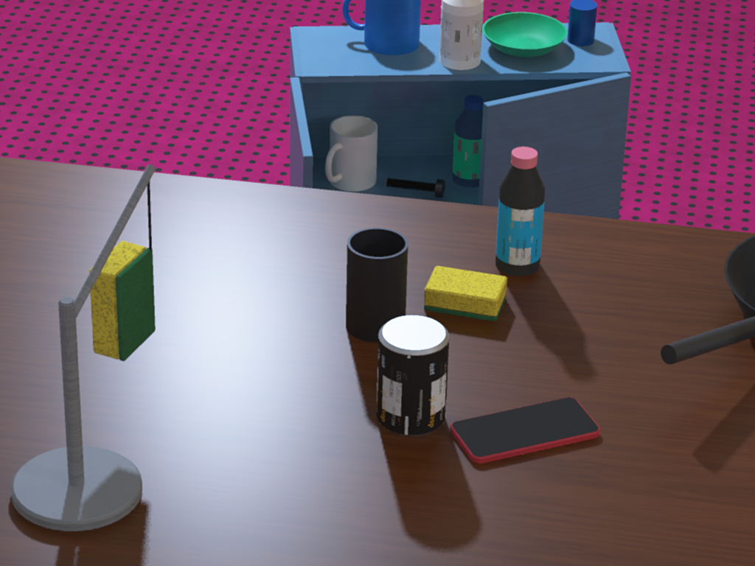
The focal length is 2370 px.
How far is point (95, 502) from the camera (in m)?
2.377
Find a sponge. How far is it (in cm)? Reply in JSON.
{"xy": [465, 293], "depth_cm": 270.0}
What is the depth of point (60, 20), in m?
5.516
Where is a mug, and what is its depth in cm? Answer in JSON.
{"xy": [375, 281], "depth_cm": 262.1}
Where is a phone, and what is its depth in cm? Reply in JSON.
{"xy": [524, 430], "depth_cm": 251.1}
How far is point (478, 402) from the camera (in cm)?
256.7
